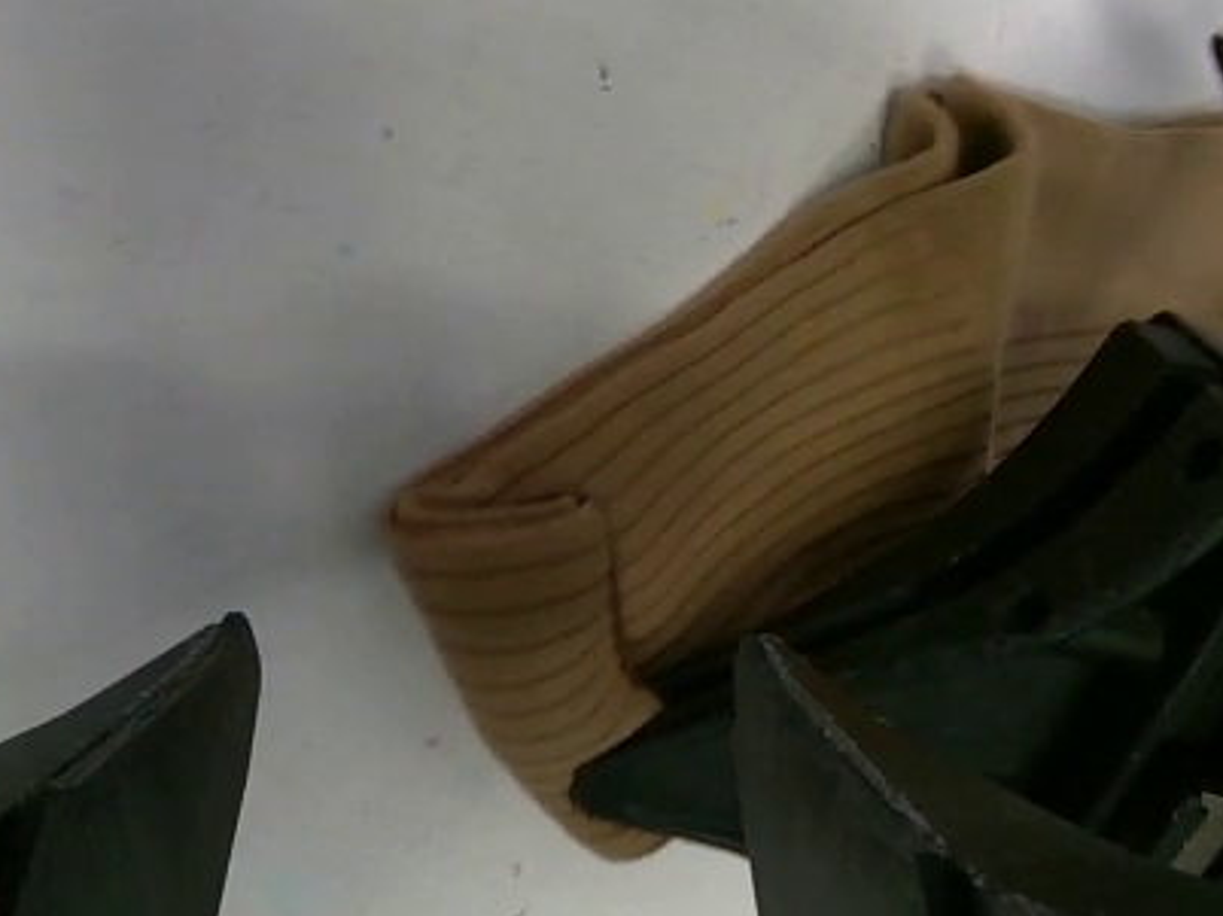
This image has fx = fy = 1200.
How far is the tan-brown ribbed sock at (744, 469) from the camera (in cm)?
22.6
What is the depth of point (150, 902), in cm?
11.0
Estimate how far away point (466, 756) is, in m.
0.222
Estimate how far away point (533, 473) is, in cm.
19.5
